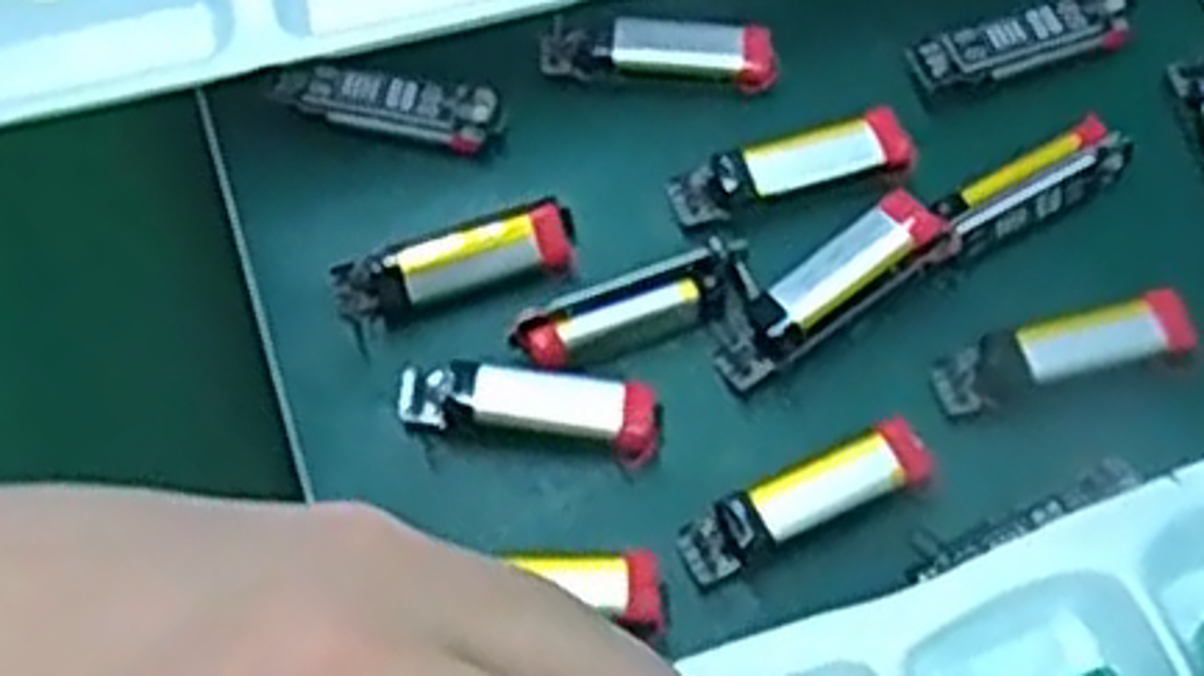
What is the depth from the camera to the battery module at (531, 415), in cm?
45.0
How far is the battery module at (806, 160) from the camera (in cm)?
48.0
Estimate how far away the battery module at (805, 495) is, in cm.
43.4
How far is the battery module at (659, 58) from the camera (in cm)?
50.3
